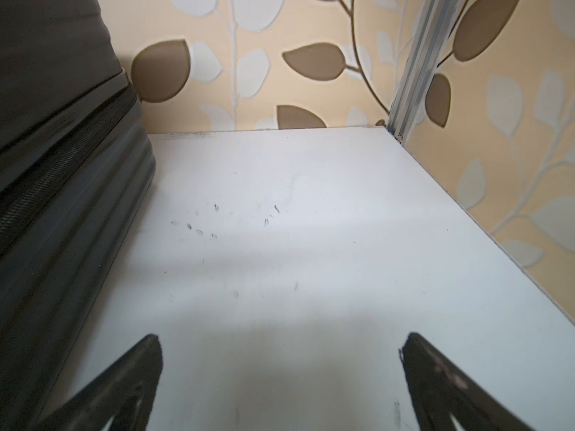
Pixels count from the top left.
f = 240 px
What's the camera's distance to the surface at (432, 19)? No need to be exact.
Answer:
Estimated at 0.39 m.
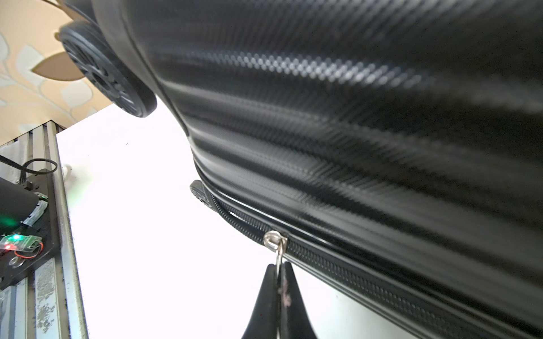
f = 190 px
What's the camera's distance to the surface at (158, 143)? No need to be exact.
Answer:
Estimated at 0.35 m.
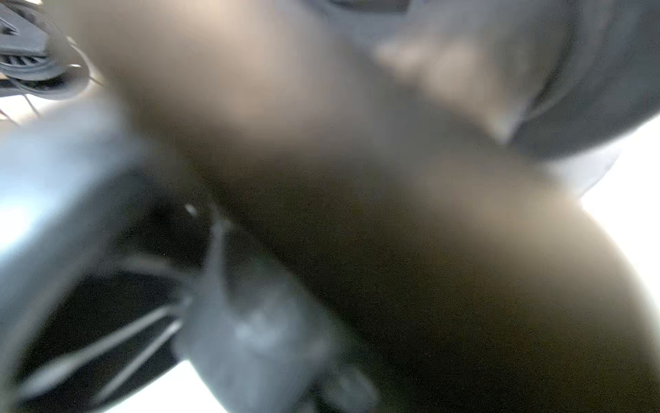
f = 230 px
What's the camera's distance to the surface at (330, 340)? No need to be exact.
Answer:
Estimated at 0.08 m.
